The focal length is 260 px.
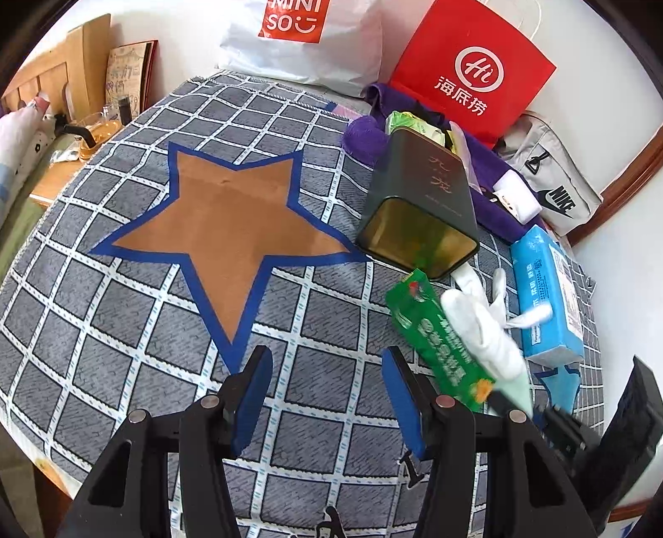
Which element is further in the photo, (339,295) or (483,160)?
(483,160)

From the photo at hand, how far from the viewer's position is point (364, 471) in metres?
0.12

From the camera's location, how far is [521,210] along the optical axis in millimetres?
315

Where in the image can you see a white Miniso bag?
(297,33)

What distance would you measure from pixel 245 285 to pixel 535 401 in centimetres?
30.4

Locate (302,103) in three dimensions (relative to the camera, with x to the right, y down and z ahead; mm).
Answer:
(-36, -214, 282)

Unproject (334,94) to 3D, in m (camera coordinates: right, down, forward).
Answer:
(0.005, -0.269, 0.331)

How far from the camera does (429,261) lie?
0.615 ft

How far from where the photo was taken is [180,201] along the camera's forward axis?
0.16m

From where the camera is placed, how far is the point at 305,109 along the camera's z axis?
0.28 metres

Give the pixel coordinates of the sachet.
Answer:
(436, 339)

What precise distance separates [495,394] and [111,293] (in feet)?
0.95

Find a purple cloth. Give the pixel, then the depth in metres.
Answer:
[369,138], 0.235 metres

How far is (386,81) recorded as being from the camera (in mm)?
366

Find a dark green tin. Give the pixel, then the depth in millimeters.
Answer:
(424,205), 152 millimeters

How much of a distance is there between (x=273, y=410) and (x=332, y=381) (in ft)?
0.13

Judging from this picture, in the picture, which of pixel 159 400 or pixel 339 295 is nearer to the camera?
pixel 159 400

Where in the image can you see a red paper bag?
[470,66]

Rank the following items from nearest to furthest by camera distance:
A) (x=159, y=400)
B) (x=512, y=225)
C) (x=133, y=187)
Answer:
(x=159, y=400), (x=133, y=187), (x=512, y=225)

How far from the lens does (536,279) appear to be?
0.23m

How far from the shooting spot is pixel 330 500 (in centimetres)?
10.3

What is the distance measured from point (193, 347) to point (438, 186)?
0.19 meters

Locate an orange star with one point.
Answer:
(230, 221)
